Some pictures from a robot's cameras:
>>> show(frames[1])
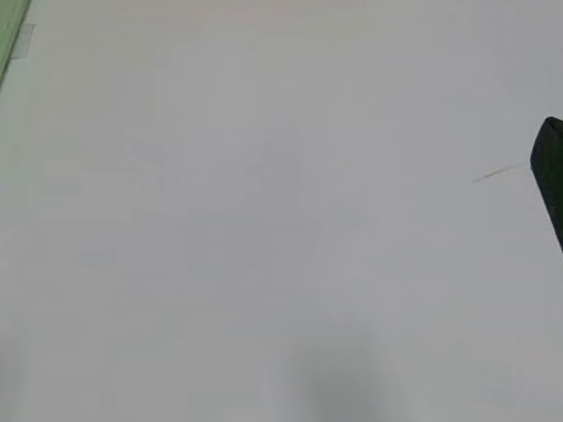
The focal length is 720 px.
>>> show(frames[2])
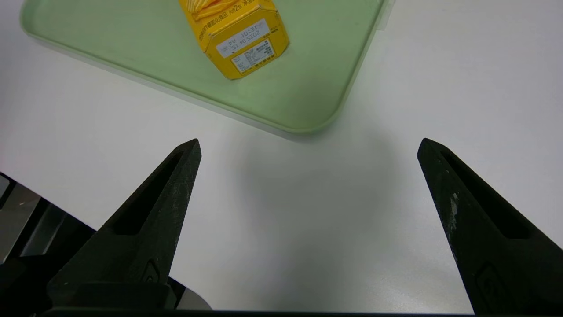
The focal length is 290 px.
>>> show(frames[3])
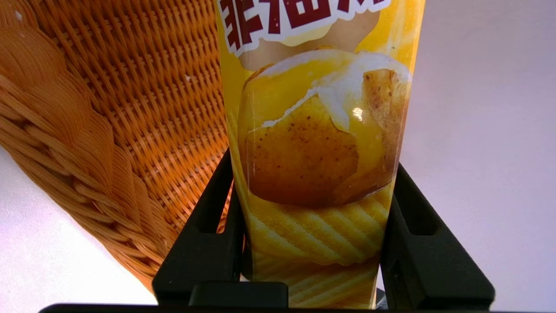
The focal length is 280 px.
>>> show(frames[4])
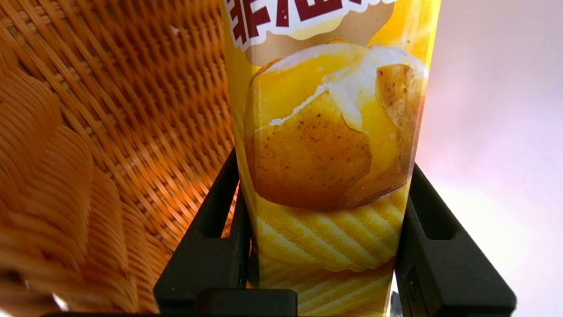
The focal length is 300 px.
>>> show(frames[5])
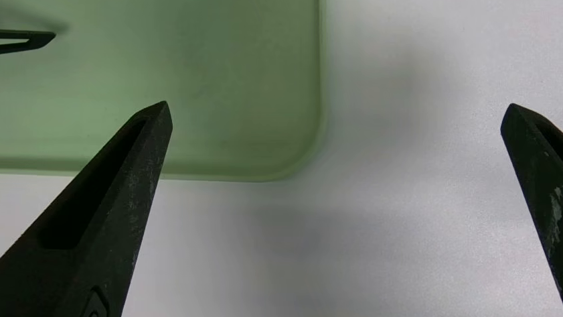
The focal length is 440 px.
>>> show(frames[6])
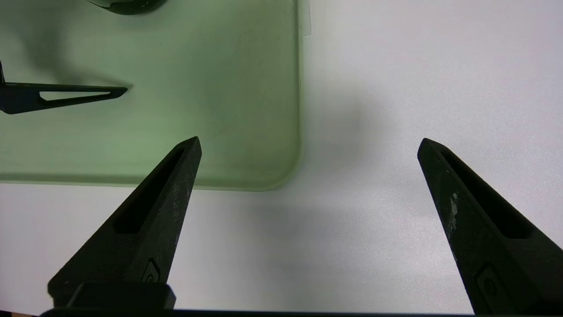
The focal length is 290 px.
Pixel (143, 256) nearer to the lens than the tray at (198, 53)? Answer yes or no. yes
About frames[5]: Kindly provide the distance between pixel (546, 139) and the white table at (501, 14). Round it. Between pixel (546, 139) and the white table at (501, 14), the distance is 11 cm.
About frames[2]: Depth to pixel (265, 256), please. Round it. The camera sees pixel (265, 256) at a depth of 22 cm.
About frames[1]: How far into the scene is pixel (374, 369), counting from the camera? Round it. The camera sees pixel (374, 369) at a depth of 22 cm.
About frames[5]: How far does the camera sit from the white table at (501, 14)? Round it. The distance from the camera to the white table at (501, 14) is 19 cm.
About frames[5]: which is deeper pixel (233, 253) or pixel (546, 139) Checking pixel (233, 253) against pixel (546, 139), the farther from the camera turns out to be pixel (233, 253).
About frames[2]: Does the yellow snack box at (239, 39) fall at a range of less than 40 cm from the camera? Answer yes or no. yes
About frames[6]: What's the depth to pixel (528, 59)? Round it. The camera sees pixel (528, 59) at a depth of 18 cm.
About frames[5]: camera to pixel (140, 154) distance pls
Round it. The camera sees pixel (140, 154) at a depth of 10 cm.
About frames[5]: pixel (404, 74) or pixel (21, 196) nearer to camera Measured from the camera, the closer of pixel (404, 74) and pixel (21, 196) is pixel (404, 74).
